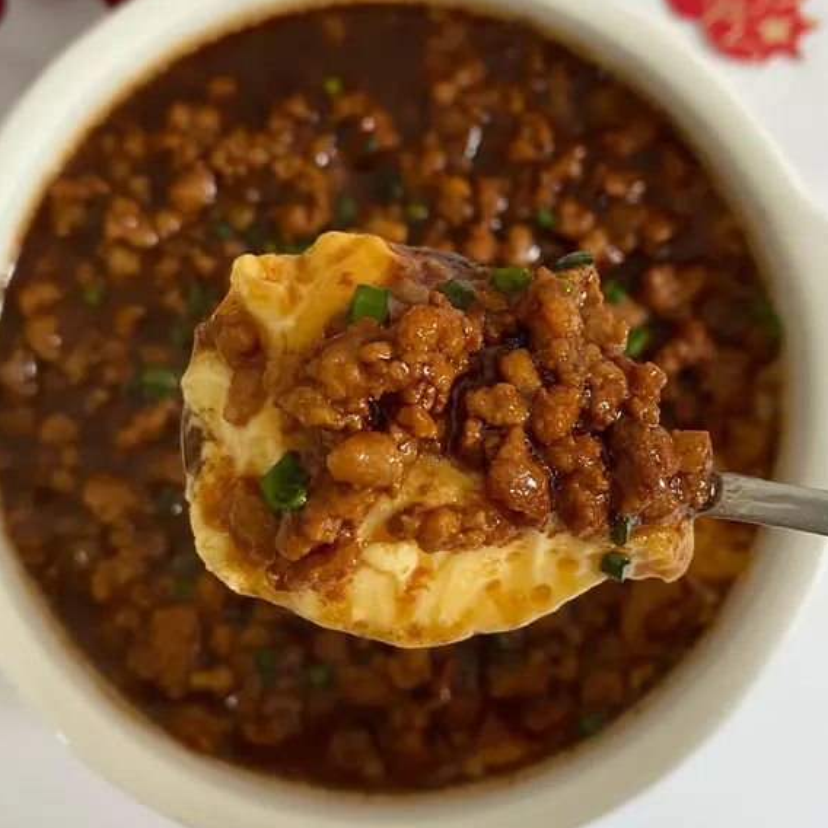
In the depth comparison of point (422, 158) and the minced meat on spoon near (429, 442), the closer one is the minced meat on spoon near (429, 442).
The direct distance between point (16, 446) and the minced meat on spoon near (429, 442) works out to 8.4cm.
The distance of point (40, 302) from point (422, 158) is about 6.2cm.
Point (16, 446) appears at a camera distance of 28.9cm.
